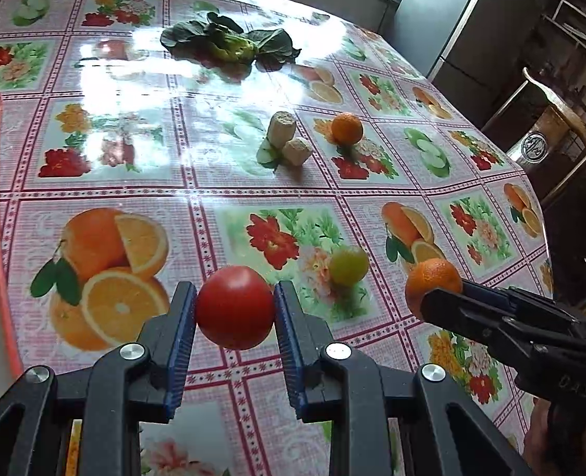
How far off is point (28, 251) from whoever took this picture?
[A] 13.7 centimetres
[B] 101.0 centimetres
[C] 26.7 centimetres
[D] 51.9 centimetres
A
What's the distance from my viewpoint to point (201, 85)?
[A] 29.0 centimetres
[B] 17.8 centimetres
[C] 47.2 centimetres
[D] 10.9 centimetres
A
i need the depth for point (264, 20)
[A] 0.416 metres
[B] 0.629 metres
A
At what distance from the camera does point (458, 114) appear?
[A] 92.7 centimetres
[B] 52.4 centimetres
B
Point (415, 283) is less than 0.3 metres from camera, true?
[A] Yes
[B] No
A
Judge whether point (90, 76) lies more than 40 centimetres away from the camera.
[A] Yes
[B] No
B
